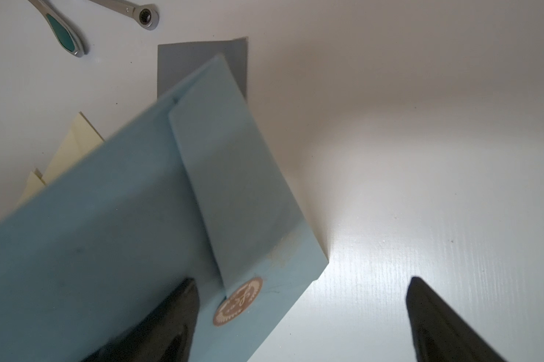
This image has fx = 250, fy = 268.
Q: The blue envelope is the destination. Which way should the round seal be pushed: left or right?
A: left
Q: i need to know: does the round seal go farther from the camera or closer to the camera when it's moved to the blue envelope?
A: closer
